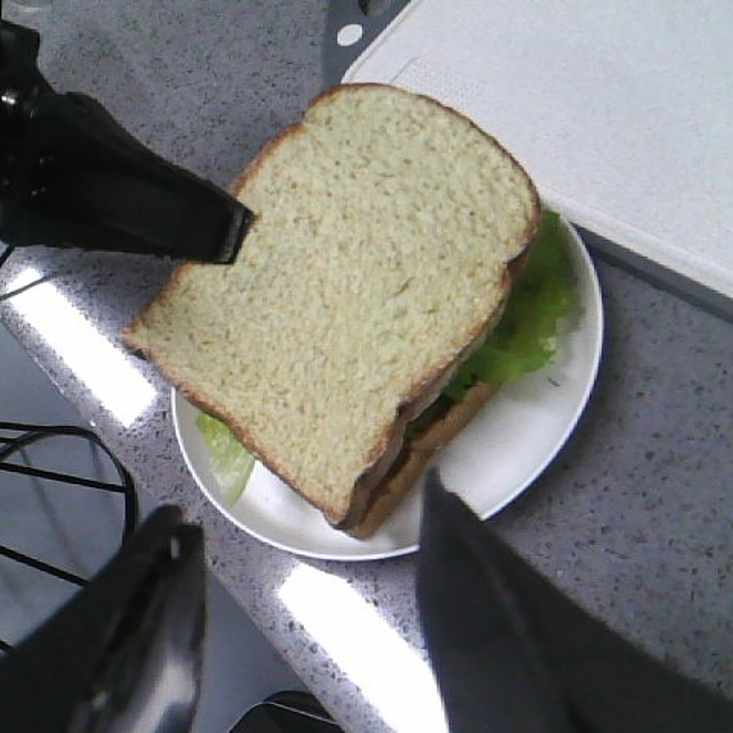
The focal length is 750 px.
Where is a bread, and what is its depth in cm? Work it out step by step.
Pixel: (368, 275)
Edges: (243, 440), (477, 127)
Span in the image = sqrt((477 - 243)**2 + (440 - 127)**2) = 391 px
Actual span ~ 14.4 cm
Distance from the camera = focal length * actual span / span in the image = 750 * 14.4 / 391 = 27.6 cm
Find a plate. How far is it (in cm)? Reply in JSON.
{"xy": [532, 416], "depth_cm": 27.8}
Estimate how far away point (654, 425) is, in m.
0.27
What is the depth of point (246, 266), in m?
0.30
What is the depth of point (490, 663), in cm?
7.9
